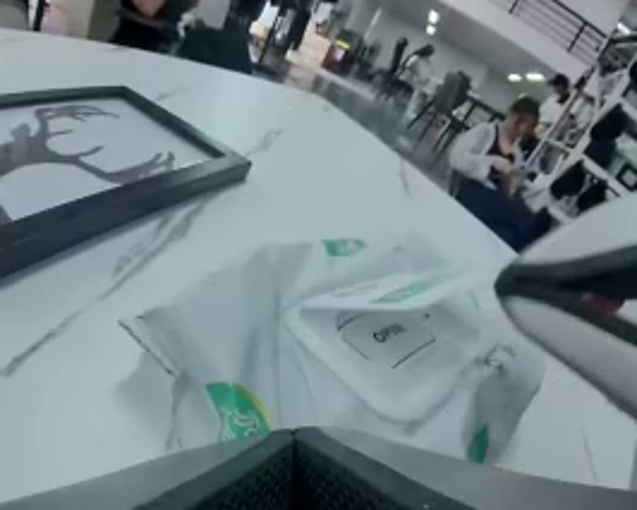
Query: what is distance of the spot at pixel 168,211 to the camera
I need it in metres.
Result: 0.201 metres
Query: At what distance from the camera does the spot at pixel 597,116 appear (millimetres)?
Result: 1838 millimetres
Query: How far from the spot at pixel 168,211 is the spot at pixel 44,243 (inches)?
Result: 3.2 inches
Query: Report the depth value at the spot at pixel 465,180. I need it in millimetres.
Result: 2004 millimetres
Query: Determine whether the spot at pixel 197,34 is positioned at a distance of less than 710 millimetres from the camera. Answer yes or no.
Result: no
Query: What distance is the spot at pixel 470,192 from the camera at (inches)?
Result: 76.0 inches
